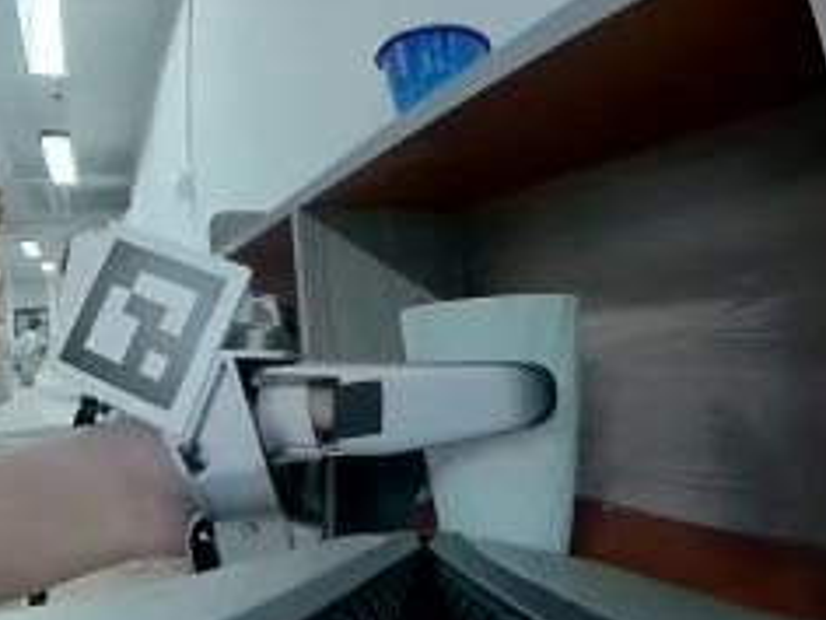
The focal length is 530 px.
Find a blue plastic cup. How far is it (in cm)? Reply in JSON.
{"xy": [428, 64], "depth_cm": 28.7}
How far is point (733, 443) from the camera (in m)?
0.234
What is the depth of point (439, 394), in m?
0.186
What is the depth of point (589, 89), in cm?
19.0
